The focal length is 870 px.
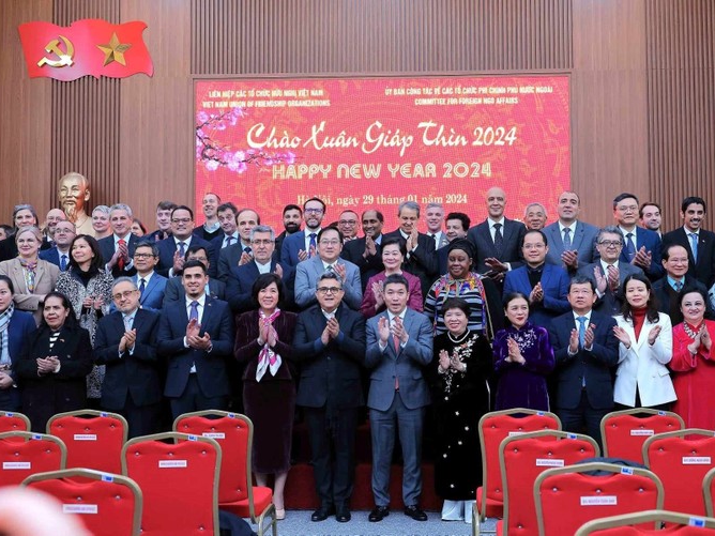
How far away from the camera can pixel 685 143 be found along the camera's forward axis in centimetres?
947

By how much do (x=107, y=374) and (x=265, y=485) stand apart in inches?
50.0

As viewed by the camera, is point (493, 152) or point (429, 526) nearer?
point (429, 526)

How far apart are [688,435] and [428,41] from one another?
20.6 feet

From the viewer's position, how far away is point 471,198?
31.2ft

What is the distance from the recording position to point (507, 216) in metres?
9.49

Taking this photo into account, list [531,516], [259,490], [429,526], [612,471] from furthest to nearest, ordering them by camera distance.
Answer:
[429,526] > [259,490] > [531,516] > [612,471]

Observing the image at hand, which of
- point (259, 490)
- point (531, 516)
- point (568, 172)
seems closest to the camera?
point (531, 516)

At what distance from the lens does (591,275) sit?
19.5 ft

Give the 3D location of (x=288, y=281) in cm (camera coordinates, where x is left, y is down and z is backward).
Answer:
(50, 10, -633)

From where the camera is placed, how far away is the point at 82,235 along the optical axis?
628 cm

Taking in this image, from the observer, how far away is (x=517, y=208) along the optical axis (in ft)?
31.1

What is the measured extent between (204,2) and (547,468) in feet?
25.3

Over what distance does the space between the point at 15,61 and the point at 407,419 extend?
6930 millimetres

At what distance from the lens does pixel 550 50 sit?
377 inches

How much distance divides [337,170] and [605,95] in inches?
120

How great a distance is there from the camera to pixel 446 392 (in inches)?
220

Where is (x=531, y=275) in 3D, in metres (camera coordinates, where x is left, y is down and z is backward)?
(-1.22, 0.05, -6.08)

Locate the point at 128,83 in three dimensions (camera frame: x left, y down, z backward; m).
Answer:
(2.60, -2.09, -9.93)

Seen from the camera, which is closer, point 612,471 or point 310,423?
point 612,471

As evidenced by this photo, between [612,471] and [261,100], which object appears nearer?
[612,471]

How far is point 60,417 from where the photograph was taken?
4.39 meters

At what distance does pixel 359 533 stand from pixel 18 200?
6465mm
